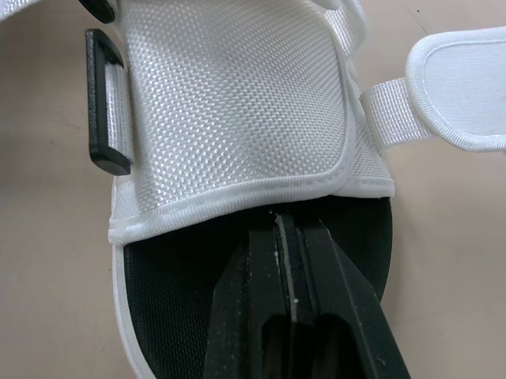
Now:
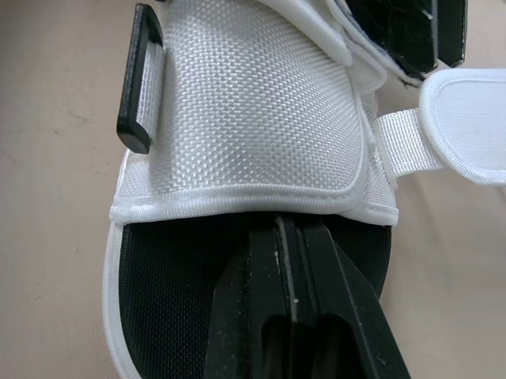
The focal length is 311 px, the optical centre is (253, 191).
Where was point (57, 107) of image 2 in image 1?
[51, 119]
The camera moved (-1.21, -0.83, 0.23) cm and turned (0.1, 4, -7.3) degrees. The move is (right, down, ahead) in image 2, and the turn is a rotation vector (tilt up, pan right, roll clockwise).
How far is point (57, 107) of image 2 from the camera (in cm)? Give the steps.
Same point in image 1: (51, 119)
Lens distortion: small
Corrected for the turn = (51, 119) rotated by (-0.1, -4, 7.3) degrees = (30, 88)
Disparity in x = 30 - 57 = -27 px
Pixels from centre = 30 - 253 = -223 px
Depth = (focal length · move right - pixels from centre · move ahead) / disparity = (311 · (-1.21) - (-223) · 0.23) / (-27) = (-376.31 - (-51.29)) / (-27) = -325.02 / (-27) = 12.0 cm
